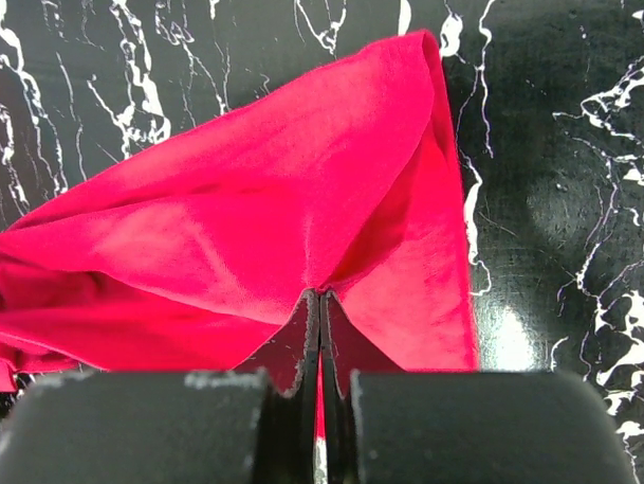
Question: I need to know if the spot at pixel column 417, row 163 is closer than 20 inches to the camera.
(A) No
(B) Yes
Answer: B

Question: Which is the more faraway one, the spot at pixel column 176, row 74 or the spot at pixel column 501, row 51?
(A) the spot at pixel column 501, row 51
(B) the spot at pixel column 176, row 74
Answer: B

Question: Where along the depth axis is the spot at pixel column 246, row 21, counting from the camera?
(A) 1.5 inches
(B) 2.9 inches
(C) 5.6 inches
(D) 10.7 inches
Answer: D

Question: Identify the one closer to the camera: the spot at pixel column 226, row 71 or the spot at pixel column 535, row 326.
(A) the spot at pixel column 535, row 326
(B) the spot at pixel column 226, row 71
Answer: A

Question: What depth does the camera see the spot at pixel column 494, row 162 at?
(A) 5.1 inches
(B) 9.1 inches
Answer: B

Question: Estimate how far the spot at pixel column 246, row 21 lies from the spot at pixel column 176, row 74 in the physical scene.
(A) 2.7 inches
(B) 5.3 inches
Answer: A

